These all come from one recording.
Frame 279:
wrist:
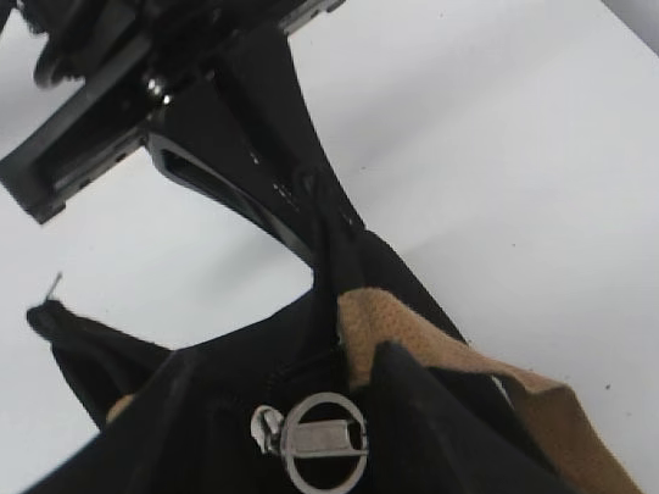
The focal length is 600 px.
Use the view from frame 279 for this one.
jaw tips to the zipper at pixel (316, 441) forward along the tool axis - 13 millimeters
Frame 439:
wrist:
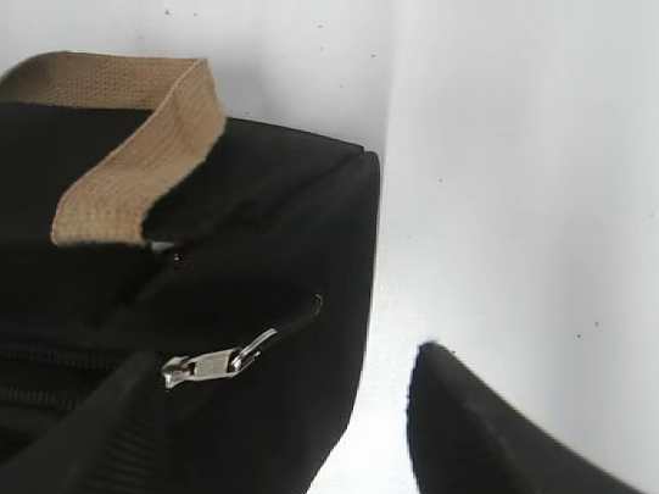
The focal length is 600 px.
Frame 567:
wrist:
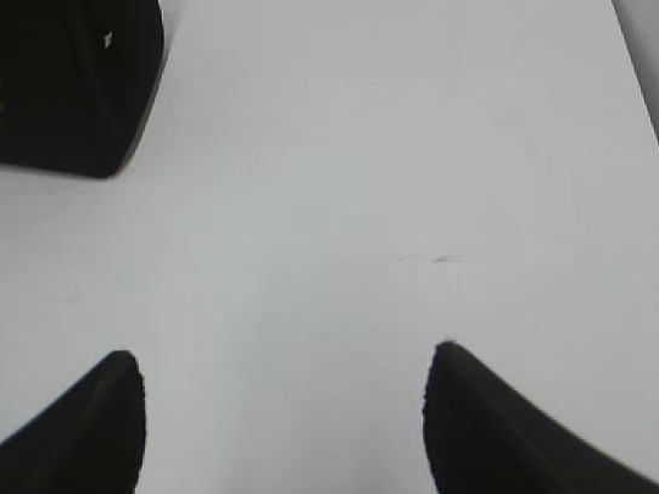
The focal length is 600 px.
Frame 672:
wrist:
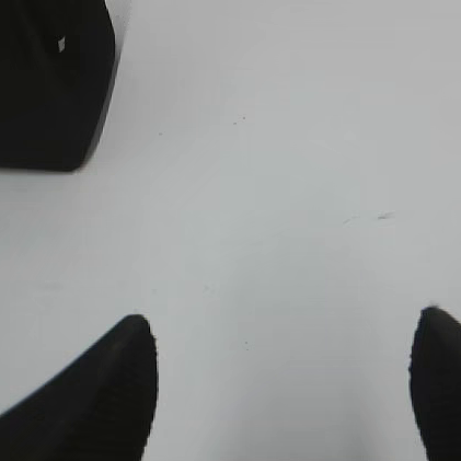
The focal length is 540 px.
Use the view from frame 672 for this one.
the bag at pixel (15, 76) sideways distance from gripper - 169 millimeters to the left
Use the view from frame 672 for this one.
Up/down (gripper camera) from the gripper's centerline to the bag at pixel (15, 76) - up
